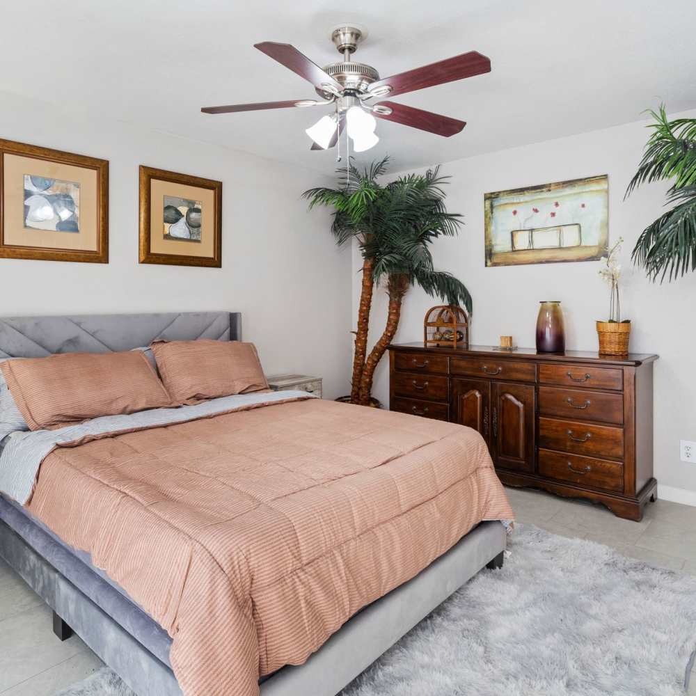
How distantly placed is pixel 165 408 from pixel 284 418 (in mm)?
706

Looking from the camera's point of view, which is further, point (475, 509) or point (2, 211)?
point (2, 211)

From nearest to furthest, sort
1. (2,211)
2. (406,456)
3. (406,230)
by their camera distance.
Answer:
(406,456) < (2,211) < (406,230)

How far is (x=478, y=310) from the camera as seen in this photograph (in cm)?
419

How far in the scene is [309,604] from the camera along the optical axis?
1.41 metres

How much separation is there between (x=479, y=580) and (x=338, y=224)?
3.24 m

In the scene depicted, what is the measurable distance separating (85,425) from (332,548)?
147 cm

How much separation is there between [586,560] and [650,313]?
5.71ft

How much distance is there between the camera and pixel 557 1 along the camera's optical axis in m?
2.00

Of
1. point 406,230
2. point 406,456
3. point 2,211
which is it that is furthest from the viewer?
point 406,230

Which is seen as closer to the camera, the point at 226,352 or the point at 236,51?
the point at 236,51

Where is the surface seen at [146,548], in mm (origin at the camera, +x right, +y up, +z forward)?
(-561, -557, 1408)

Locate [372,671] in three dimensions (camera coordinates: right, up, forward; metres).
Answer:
(0.08, -1.11, 1.74)

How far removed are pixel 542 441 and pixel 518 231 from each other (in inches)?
64.2

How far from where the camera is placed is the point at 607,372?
10.0 ft

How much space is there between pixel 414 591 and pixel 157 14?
8.16 feet

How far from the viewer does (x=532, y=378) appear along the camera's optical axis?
132 inches

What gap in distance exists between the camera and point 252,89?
2.79m

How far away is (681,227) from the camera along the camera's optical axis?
2.67 m

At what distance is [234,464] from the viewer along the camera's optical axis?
1.89 meters

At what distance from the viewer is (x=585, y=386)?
314 cm

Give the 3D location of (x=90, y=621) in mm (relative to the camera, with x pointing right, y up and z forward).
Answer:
(-858, -914, 1689)

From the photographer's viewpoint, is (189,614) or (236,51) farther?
(236,51)
